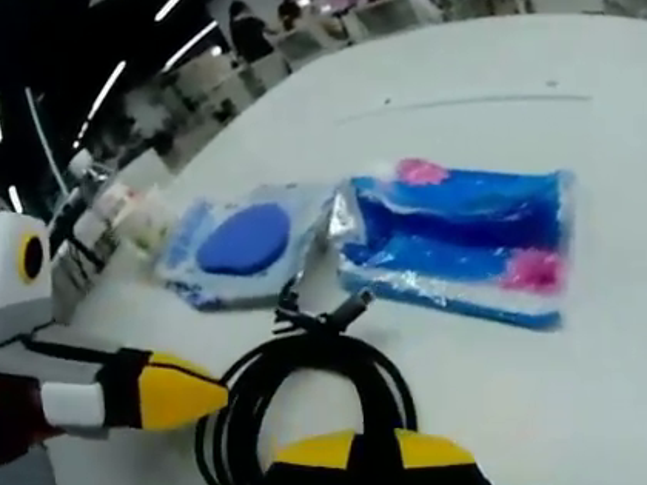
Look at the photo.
Find the distance between the blue tissue pack at pixel (465, 248) and the spot at pixel (513, 334).
Answer: 53 millimetres
what is distance of the blue tissue pack at pixel (465, 248) to the camera
Answer: 161 millimetres
distance from the spot at pixel (164, 107) to the spot at pixel (496, 260)?
Answer: 5081 millimetres
Which is farther out, the spot at pixel (342, 253) or the spot at pixel (279, 114)?
Answer: the spot at pixel (279, 114)
Checking: how far is the spot at pixel (164, 107) from my camera right now?
Answer: 4112 millimetres
Say the depth of the spot at pixel (147, 299).
Answer: 332 millimetres
Need depth of the spot at pixel (205, 111) from the camera.
Answer: 4007 millimetres
